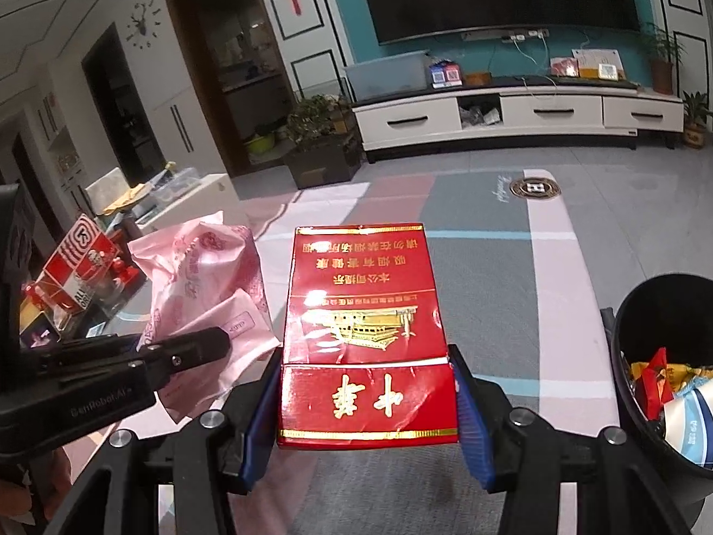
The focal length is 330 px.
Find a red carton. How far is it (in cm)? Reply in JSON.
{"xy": [366, 378], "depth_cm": 10.2}
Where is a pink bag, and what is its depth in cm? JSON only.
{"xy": [200, 265], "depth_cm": 18.1}
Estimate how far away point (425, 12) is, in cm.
152.9
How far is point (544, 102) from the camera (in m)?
1.463
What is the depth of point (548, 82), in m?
1.419
